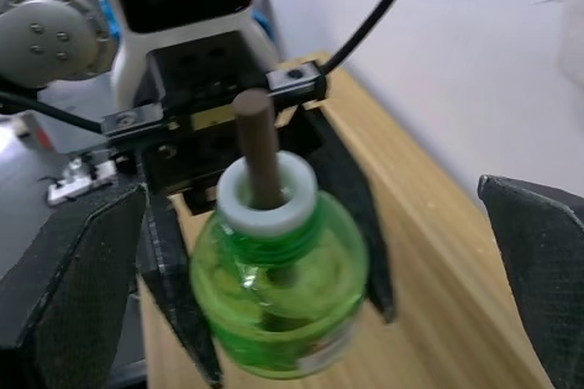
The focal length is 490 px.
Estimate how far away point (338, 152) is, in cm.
16.9
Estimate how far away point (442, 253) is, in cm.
40.0
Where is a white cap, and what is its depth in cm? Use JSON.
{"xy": [296, 175], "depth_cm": 11.4}
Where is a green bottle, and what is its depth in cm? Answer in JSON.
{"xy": [278, 274], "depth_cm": 11.7}
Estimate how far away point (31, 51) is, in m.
0.25
